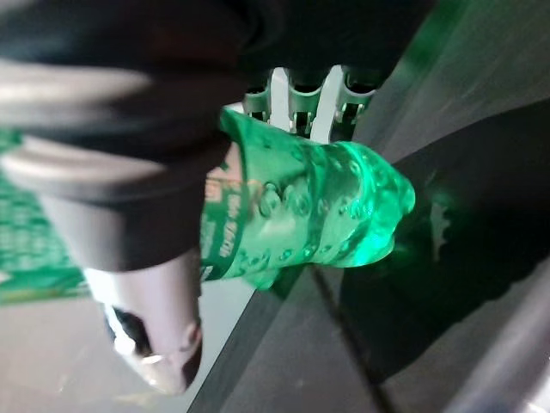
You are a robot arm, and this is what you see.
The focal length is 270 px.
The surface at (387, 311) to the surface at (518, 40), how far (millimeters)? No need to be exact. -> 175 millimetres.
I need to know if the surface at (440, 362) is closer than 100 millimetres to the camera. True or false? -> False.
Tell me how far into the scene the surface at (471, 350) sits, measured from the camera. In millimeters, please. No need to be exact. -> 139 millimetres.
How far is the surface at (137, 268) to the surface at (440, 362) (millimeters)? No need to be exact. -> 165 millimetres.
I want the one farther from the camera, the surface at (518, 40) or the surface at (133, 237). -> The surface at (518, 40).
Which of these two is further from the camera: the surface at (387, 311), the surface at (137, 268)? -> The surface at (387, 311).
